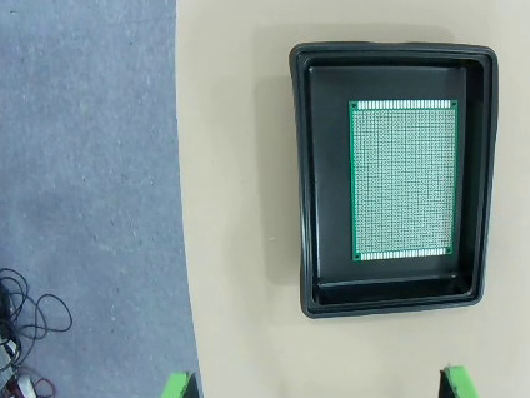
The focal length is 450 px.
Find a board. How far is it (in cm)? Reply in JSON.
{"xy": [405, 180], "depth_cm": 32.5}
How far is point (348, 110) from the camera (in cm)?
30.4
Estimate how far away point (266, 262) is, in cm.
34.3
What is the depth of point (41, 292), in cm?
126.9
